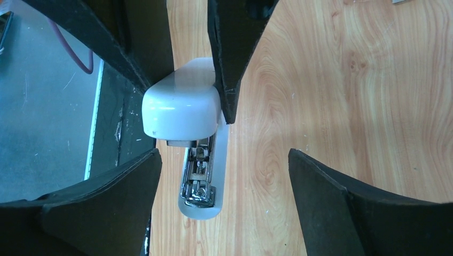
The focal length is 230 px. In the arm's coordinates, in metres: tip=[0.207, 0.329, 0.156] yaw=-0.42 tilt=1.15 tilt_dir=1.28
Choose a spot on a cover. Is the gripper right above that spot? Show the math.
Cover: pixel (181, 109)
Going straight down, the gripper lands at: (215, 154)
Offset right in the picture ≈ 0.015 m, ignoring height (the point only appears left of the landing spot because of the viewpoint)
Offset up in the picture ≈ 0.006 m
Picture right, in the arm's axes = (cos(yaw), sin(yaw)) = (cos(-0.42), sin(-0.42)) = (0.913, -0.408)
Picture up, in the arm's axes = (-sin(yaw), cos(yaw)) = (0.408, 0.913)
Move = offset right * picture right + offset up * picture up = 0.015 * (0.913, -0.408) + 0.006 * (0.408, 0.913) = (0.016, -0.001) m
Target = tip + move = (0.207, 0.329) + (0.016, -0.001) = (0.223, 0.328) m
Distance to move = sqrt(0.016^2 + (-0.001)^2) = 0.016 m
Lined up (within 0.02 m)? 0.016 < 0.02, so yes
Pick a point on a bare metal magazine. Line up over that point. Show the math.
Bare metal magazine: pixel (198, 178)
Going straight down, the gripper lands at: (215, 154)
Offset right in the picture ≈ 0.001 m
Offset up in the picture ≈ -0.016 m
Picture right, in the arm's axes = (cos(yaw), sin(yaw)) = (cos(-0.42), sin(-0.42)) = (0.913, -0.408)
Picture up, in the arm's axes = (-sin(yaw), cos(yaw)) = (0.408, 0.913)
Move = offset right * picture right + offset up * picture up = 0.001 * (0.913, -0.408) + (-0.016) * (0.408, 0.913) = (-0.006, -0.015) m
Target = tip + move = (0.207, 0.329) + (-0.006, -0.015) = (0.201, 0.314) m
Distance to move = sqrt((-0.006)^2 + (-0.015)^2) = 0.016 m
Lined up before moving (within 0.02 m)? 0.016 < 0.02, so yes
